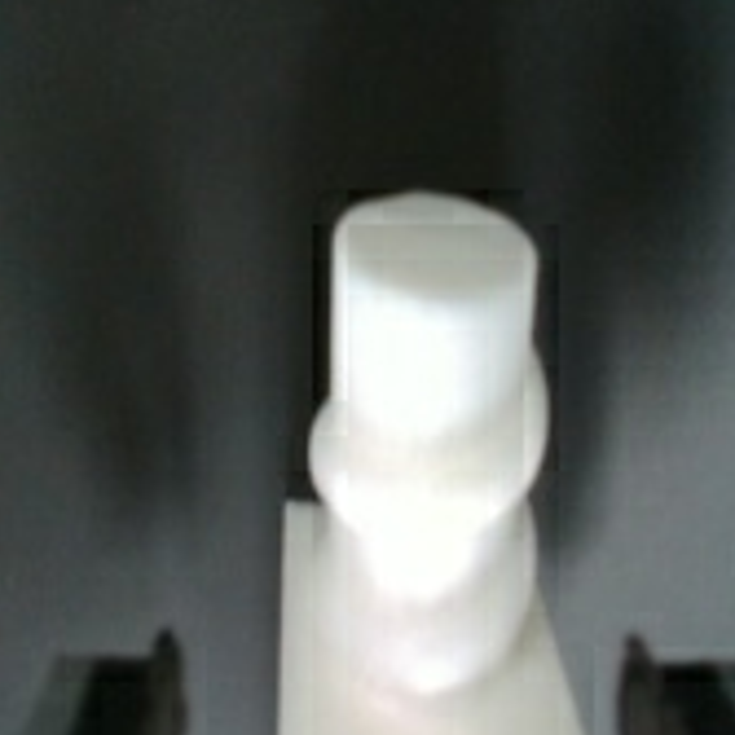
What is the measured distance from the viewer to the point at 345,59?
94mm

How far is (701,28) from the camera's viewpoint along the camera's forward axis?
9.9cm

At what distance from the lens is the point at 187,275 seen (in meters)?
0.099

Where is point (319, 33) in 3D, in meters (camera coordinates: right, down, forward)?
(-0.007, -0.026, 0.093)

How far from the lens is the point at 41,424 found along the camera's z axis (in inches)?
4.03

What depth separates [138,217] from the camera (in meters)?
0.097

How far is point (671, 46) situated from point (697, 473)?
41mm

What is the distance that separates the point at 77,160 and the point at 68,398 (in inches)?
0.81

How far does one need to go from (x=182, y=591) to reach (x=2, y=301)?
0.036m

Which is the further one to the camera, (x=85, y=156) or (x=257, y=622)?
(x=257, y=622)

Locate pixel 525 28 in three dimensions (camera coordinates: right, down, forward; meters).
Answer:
(0.022, -0.027, 0.096)

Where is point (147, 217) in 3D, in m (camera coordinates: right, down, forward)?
(-0.031, -0.012, 0.097)

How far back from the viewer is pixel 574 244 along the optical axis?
105 mm

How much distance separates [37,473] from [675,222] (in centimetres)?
9.8

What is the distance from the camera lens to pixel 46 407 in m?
0.102

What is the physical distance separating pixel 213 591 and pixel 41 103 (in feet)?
0.160

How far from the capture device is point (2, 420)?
0.333ft

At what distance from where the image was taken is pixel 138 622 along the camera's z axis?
0.368ft

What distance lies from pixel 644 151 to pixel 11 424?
0.314ft
